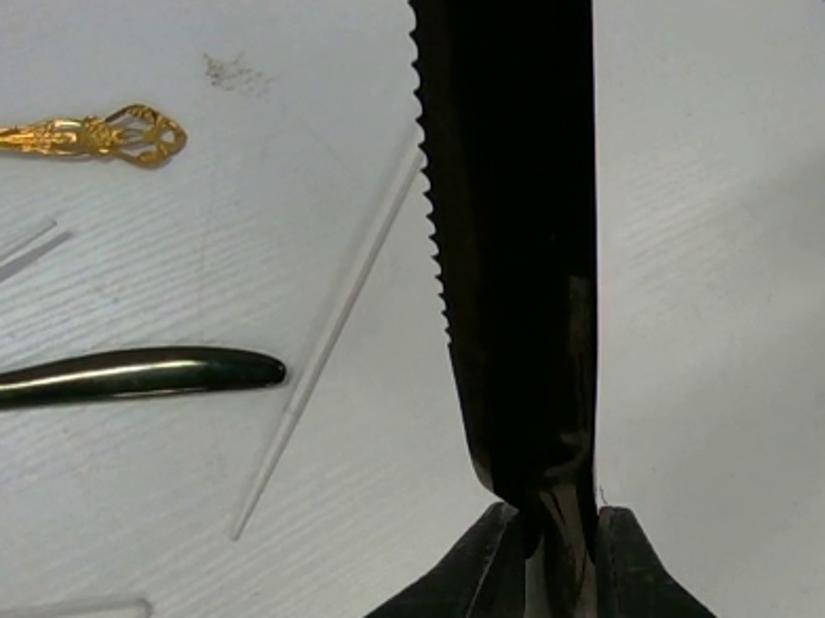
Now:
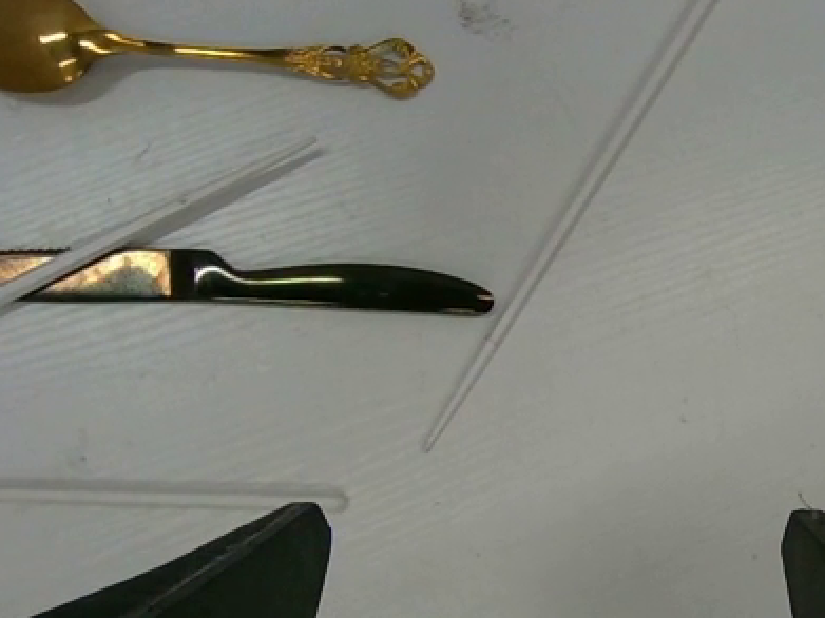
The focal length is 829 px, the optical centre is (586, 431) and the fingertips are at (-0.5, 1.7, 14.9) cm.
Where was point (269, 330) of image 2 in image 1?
[34, 434]
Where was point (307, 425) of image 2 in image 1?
[93, 532]
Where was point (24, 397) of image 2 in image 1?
out of view
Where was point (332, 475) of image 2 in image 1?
[130, 582]
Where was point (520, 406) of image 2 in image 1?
[333, 475]
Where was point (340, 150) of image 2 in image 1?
[90, 230]
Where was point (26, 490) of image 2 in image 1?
out of view
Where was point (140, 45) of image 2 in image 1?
out of view
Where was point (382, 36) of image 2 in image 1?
[121, 104]
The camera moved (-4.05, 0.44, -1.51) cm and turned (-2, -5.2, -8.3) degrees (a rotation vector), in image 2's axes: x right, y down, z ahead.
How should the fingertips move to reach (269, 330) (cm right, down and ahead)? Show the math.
In image 1: (34, 434)
Lens distortion: small
Without the rotation = (34, 434) rotated by (2, 5.2, 8.3) degrees = (142, 335)
Shift in x = 142 - 269 = -127 px
Pixels from centre = 142 - 586 = -444 px
Depth = (focal length × move right - pixels from centre × move ahead) / shift = (829 × (-4.05) - (-444) × (-1.51)) / (-127) = (-3357.45 - 670.44) / (-127) = -4027.89 / (-127) = 31.7 cm
Right of the camera = (x - centre x) × depth / focal length = (269 - 586) × 31.7 / 829 = -12.1 cm
Down from the camera = (y - centre y) × depth / focal length = (330 - 431) × 31.7 / 829 = -3.9 cm
Offset = (right, down, depth) - fingertips = (-12.1, -3.9, 31.7) - (-0.5, 1.7, 14.9) = (-11.6, -5.6, 16.8) cm
If I closed now, would that point be between the fingertips? no
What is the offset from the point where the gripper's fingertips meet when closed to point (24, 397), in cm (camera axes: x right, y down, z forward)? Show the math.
In image 1: out of view, so can't triangulate
Estimated depth ≈ 29.0 cm
Right of the camera ≈ -20.0 cm
Down from the camera ≈ -1.2 cm
Offset = (right, down, depth) - fingertips = (-20.0, -1.2, 29.0) - (-0.5, 1.7, 14.9) = (-19.5, -2.9, 14.1) cm
If I closed now, would that point be between the fingertips? no
